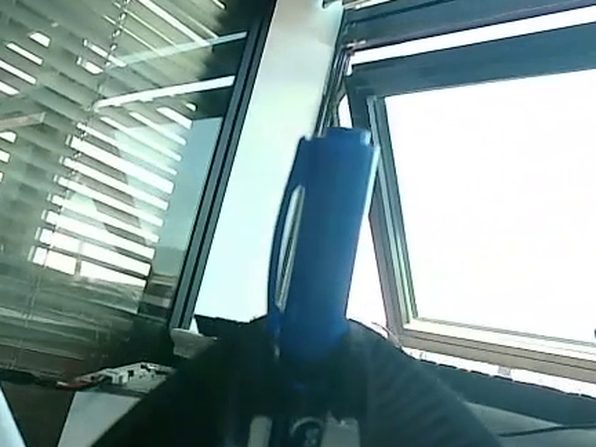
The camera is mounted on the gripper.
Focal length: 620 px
From the camera's point of view, which is nearer: the surface at (428,115) or the surface at (349,330)? the surface at (349,330)
From this vantage point, how far off is the blue pen @ (320,236)? 11.5 cm
Work out whether the surface at (268,171) or the surface at (574,160) is the more distant one. the surface at (268,171)
what is distance of the surface at (31,33) to the camera 74.4 cm
How far is the surface at (207,44) from me, looking through this camera? 86.4 cm
